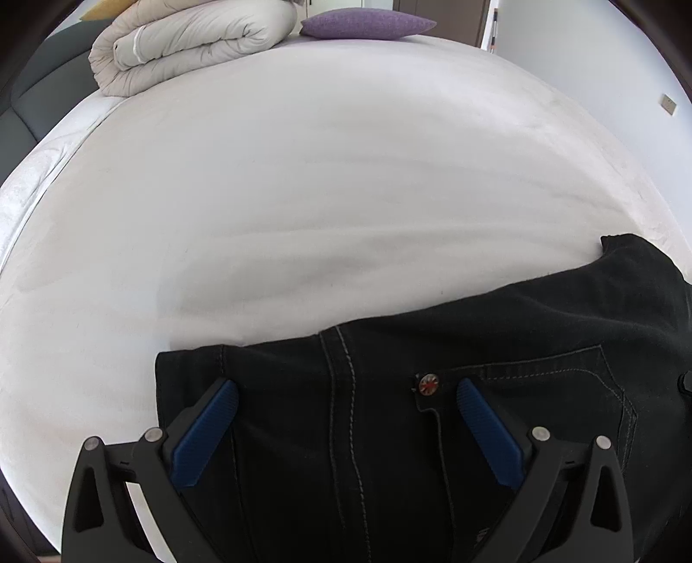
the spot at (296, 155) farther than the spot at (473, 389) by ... 11 cm.
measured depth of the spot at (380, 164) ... 20 cm.
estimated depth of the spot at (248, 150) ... 22 cm.
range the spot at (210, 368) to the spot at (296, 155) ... 19 cm.
